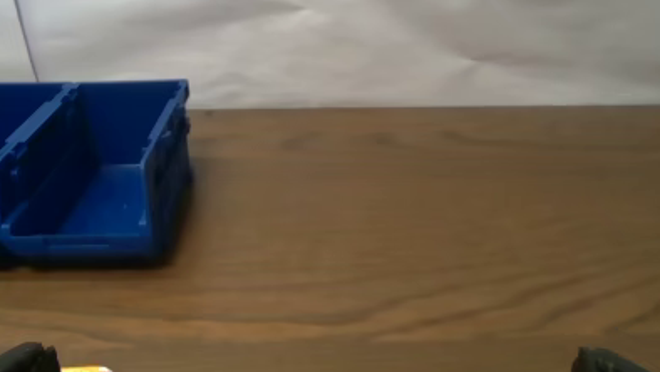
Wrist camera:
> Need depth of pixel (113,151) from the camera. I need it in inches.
19
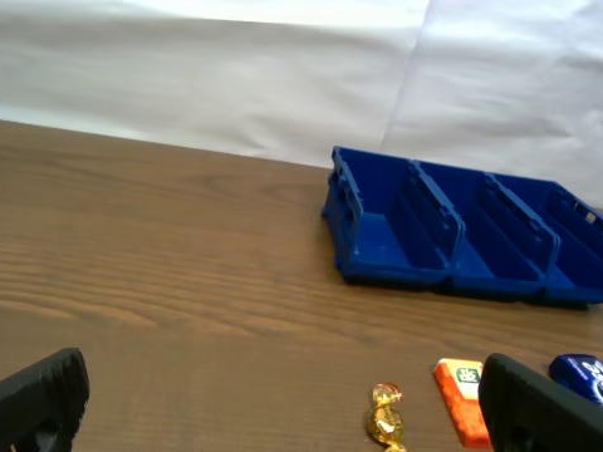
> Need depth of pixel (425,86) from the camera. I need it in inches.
23
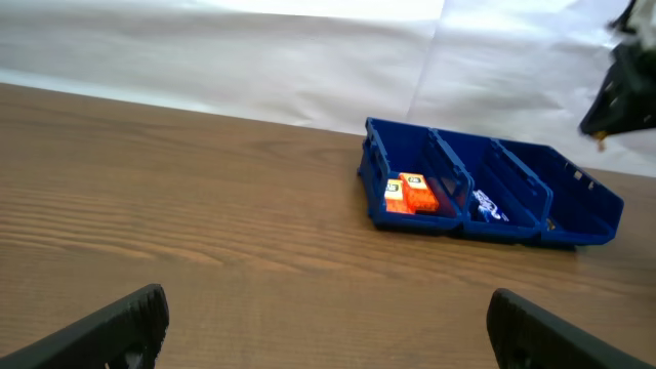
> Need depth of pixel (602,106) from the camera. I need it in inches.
15
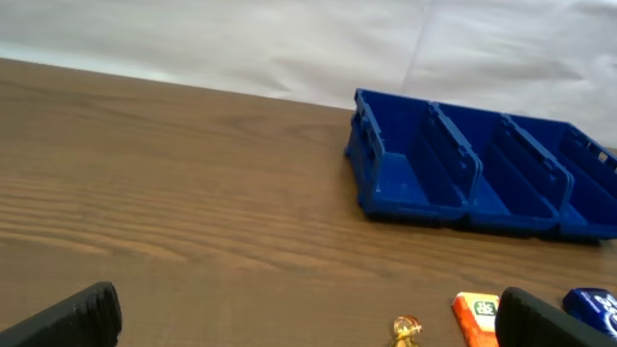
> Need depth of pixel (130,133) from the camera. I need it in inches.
18
